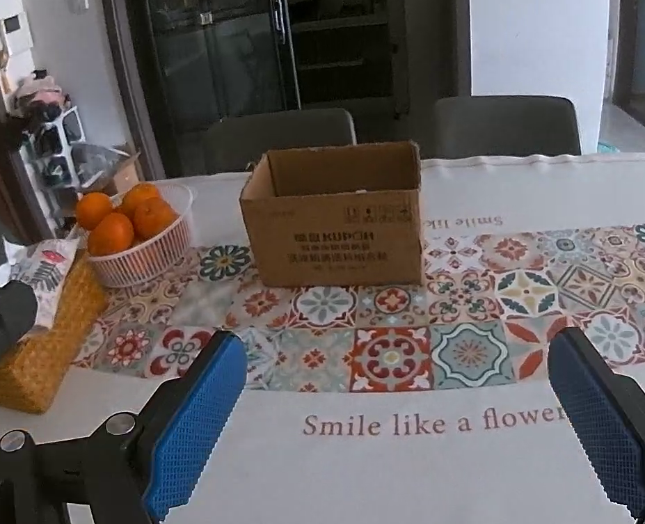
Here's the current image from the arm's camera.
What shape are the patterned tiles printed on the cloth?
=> Square
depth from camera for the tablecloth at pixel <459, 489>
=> 350 mm
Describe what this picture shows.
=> A gripper with two blue-padded fingers faces a table with a patterned cloth, an open cardboard box, a basket of orange fruit and a woven container, with two chairs behind.
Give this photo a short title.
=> Dining table seen between gripper fingers
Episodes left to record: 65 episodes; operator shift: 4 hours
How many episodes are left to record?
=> There are 65 episodes left to record.
